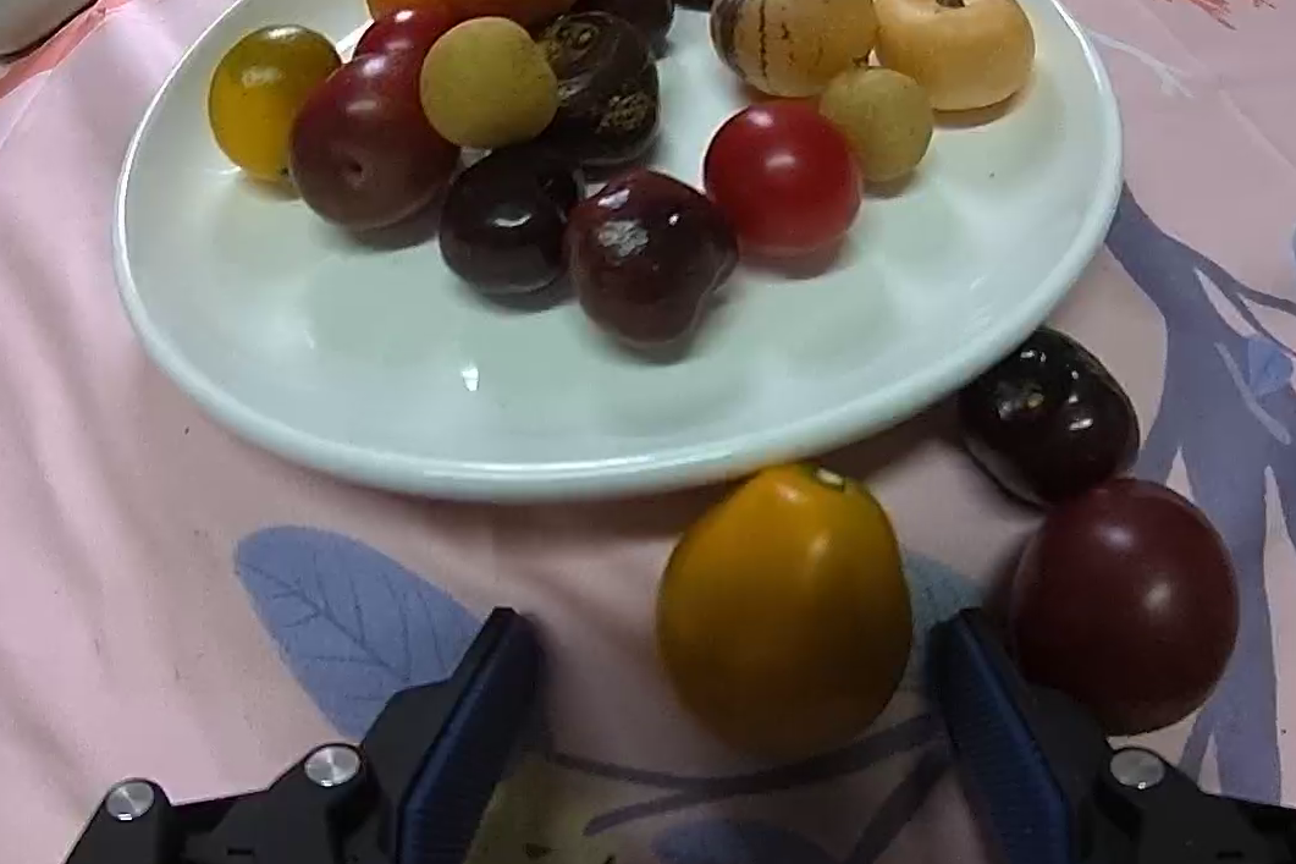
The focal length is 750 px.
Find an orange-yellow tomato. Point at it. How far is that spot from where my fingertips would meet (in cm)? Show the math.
Where the fingertips would meet: pixel (734, 619), depth ≈ 13.1 cm
Orange-yellow tomato: pixel (783, 609), depth ≈ 9.2 cm
Ahead = object depth − fingertip depth = 9.2 − 13.1 = -3.9 cm
Right of the fingertips ≈ 0.6 cm
Down from the fingertips ≈ -1.2 cm
Total distance = √(ahead² + right² + down²) = √((-3.9)² + 0.6² + (-1.2)²) = 4.1 cm
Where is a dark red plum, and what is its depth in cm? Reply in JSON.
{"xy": [1123, 603], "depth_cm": 9.5}
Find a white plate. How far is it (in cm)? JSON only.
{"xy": [310, 383], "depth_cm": 12.9}
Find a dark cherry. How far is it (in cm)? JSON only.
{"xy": [1049, 413], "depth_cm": 11.9}
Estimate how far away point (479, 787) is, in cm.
8.7
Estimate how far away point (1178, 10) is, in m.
0.233
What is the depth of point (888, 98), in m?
0.150
